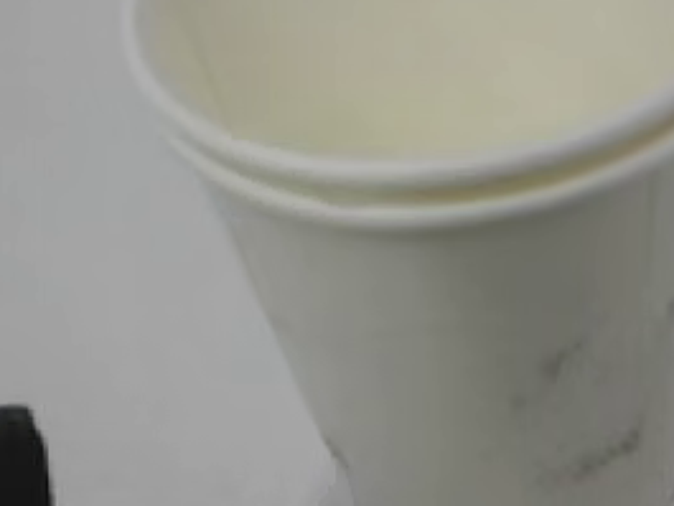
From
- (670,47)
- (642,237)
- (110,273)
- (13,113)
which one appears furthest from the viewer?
(13,113)

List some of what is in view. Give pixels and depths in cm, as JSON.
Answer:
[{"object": "cup", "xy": [459, 184], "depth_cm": 11.6}]

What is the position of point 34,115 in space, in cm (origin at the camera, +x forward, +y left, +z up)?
(28.6, 6.8, 3.1)

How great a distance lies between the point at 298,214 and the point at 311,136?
0.048m

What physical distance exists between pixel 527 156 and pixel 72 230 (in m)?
0.156

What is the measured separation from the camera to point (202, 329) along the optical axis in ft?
0.744

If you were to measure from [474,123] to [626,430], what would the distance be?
5.2cm

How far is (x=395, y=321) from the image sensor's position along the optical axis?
0.132 metres

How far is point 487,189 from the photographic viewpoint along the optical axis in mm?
117

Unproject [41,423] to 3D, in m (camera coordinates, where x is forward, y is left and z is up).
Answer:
(0.218, 0.050, -0.029)

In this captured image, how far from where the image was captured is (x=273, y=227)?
12.9cm

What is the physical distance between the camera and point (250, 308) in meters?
0.228

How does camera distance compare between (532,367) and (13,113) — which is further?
(13,113)

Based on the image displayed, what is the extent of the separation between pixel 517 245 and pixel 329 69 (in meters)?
0.054

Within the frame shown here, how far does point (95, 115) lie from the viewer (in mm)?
282

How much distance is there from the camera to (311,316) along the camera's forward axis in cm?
14.0

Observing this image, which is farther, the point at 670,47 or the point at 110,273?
the point at 110,273

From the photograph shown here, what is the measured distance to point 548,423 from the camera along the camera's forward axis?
0.147m
